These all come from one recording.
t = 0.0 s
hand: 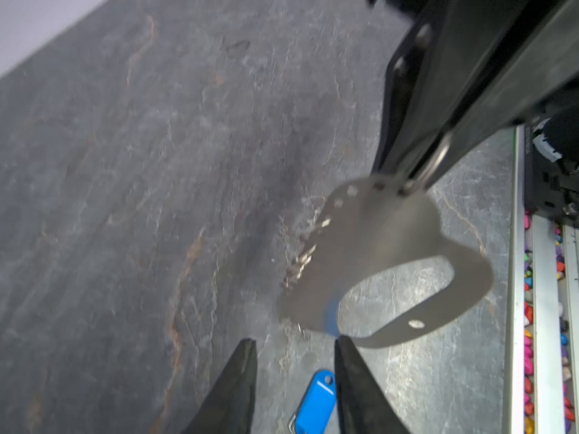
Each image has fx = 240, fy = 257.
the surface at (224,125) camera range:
0.319 meters.
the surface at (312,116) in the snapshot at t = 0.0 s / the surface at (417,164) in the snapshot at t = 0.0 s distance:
0.264 meters.
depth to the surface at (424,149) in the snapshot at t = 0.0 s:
0.082 meters.
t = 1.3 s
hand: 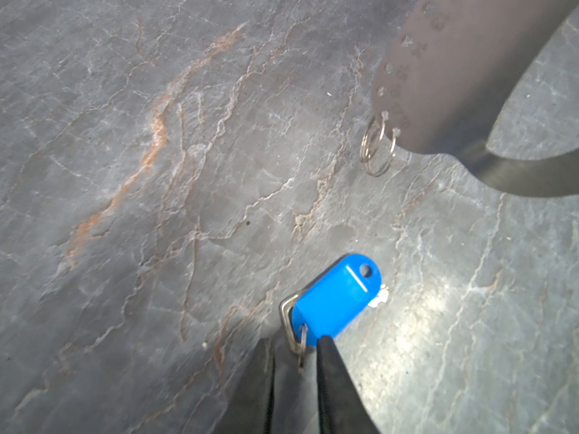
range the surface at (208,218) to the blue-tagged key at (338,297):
0.074 meters.
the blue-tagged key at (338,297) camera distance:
0.112 meters.
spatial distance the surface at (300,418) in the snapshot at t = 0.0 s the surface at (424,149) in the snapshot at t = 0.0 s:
0.203 meters.
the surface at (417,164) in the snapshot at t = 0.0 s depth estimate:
0.084 meters.
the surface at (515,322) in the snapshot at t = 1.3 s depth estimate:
0.119 meters.
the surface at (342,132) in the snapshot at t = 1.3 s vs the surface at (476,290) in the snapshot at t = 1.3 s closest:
The surface at (476,290) in the snapshot at t = 1.3 s.
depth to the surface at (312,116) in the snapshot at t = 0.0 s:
0.325 meters.
